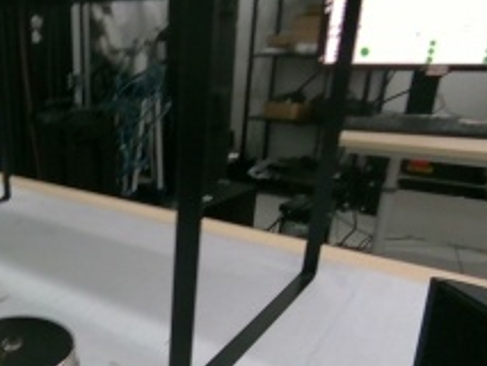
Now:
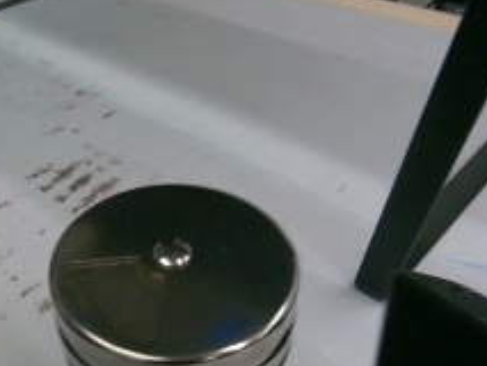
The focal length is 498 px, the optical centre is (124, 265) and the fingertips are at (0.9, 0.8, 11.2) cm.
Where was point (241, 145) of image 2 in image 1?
[99, 317]
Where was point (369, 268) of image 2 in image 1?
out of view
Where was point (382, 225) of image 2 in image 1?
[172, 353]
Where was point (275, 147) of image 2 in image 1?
[122, 318]
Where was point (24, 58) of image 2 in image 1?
out of view
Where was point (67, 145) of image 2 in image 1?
out of view
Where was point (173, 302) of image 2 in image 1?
[9, 361]
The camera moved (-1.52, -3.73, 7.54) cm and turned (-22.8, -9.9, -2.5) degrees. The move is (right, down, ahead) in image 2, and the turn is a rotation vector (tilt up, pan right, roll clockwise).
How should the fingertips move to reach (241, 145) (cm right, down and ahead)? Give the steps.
Same point in image 1: (99, 317)
Lens distortion: small
Without the rotation = (99, 317) rotated by (22.8, 9.9, 2.5) degrees = (189, 114)
Shift in x = 189 - 241 = -52 px
Pixels from centre = 189 - 124 = 65 px
Depth = (focal length * move right - pixels from centre * move ahead) / shift = (498 * (-1.52) - 65 * 7.54) / (-52) = (-756.96 - 490.1) / (-52) = -1247.06 / (-52) = 24.0 cm
Right of the camera = (x - centre x) * depth / focal length = (241 - 124) * 24.0 / 498 = 5.6 cm
Down from the camera = (y - centre y) * depth / focal length = (145 - 265) * 24.0 / 498 = -5.8 cm
Offset = (right, down, depth) - fingertips = (5.6, -5.8, 24.0) - (0.9, 0.8, 11.2) = (4.7, -6.6, 12.8) cm
Between the fingers? no
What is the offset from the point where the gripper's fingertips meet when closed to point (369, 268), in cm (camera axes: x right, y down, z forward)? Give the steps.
Same point in image 1: out of view, so can't triangulate
Depth by eye: about 16.2 cm
Right of the camera = (x - centre x) * depth / focal length = (369 - 124) * 16.2 / 498 = 8.0 cm
Down from the camera = (y - centre y) * depth / focal length = (268 - 265) * 16.2 / 498 = 0.1 cm
Offset = (right, down, depth) - fingertips = (8.0, 0.1, 16.2) - (0.9, 0.8, 11.2) = (7.1, -0.7, 5.0) cm
Between the fingers? no
